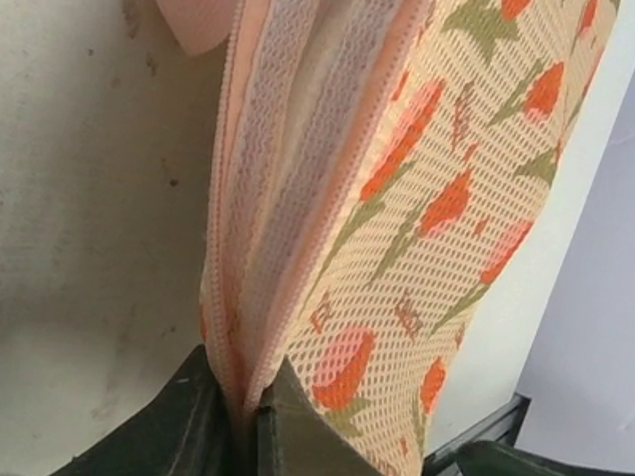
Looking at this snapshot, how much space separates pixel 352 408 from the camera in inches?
7.09

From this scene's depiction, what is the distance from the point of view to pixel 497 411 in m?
0.648

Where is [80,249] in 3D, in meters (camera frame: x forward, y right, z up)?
(0.161, -0.057, -0.003)

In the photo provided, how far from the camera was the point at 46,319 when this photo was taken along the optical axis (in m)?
0.159

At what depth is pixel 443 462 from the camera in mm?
527

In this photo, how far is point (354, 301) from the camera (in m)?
0.167

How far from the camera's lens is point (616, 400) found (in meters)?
0.684

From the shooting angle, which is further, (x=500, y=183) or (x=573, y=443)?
(x=573, y=443)

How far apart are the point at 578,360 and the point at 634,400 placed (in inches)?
2.43

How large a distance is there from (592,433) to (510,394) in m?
0.109

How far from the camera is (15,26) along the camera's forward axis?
131mm

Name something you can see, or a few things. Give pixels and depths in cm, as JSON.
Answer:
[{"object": "zip", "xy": [317, 132], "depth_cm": 11.2}]

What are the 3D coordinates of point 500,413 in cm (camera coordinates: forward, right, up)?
(65.7, 17.3, -16.7)

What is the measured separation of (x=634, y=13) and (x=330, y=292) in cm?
51.5

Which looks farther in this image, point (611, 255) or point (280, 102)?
point (611, 255)

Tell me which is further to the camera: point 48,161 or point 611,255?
point 611,255

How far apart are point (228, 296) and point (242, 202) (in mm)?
16

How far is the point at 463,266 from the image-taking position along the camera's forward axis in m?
0.212
